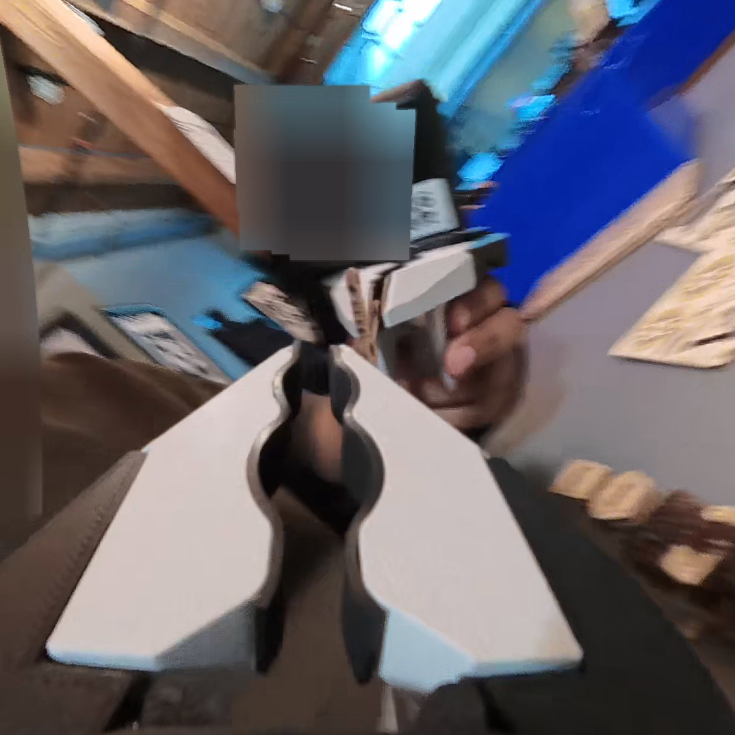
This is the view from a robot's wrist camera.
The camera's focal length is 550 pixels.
Between the blue bin seen at (621,138) and the point at (57,43), the one that lies farther from the camera is the point at (57,43).
Seen from the camera, the point at (35,40) lies at a depth of 2.021 m.
The camera sees the point at (653,144) at a depth of 0.513 m.
Relative to the camera, the point at (638,211) sits at a depth of 0.520 m.
Seen from the camera, the point at (638,98) lies at a depth of 0.517 m.
